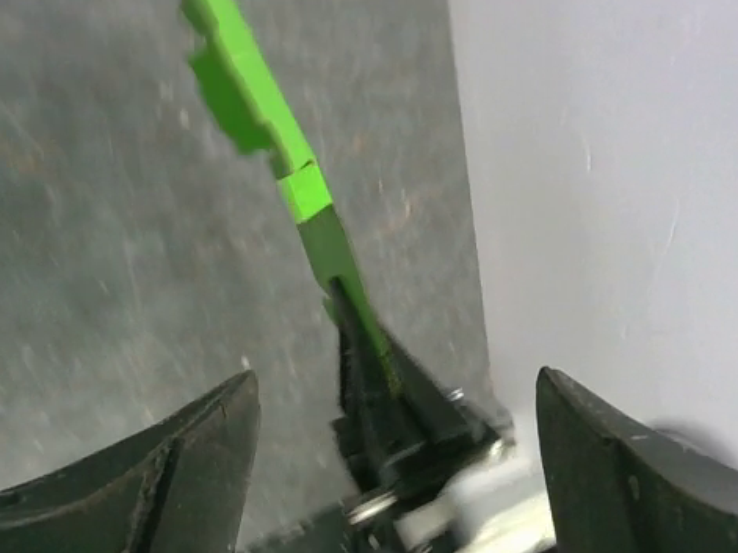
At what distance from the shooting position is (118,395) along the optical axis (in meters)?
0.43

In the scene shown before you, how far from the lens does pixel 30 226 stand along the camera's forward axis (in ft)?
1.31

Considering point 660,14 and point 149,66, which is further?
point 660,14

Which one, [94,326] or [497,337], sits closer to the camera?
[94,326]

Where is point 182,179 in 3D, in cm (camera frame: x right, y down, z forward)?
(-14.7, -7.6, 49.7)

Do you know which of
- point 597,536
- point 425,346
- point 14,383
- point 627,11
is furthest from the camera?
point 627,11

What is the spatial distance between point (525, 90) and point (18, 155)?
0.69m

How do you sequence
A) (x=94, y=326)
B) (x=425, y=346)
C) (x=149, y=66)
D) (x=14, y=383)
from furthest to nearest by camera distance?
(x=425, y=346) > (x=149, y=66) > (x=94, y=326) > (x=14, y=383)

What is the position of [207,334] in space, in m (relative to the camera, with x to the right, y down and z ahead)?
(-0.128, 0.047, 0.495)

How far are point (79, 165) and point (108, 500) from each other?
0.40m

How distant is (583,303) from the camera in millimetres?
847

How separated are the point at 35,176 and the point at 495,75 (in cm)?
69.0

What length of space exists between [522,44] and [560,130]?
14.2 cm

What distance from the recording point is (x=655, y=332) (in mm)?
794

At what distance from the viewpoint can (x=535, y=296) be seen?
34.82 inches

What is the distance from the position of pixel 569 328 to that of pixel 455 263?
0.19m

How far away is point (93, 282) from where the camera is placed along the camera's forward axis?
1.399 ft

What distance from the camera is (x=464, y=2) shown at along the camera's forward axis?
0.94 metres

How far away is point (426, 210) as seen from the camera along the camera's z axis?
0.80m

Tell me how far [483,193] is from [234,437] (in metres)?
0.83

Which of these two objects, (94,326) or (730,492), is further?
(94,326)

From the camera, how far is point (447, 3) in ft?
3.04

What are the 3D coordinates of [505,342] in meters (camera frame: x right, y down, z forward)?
(0.205, 0.099, 0.911)
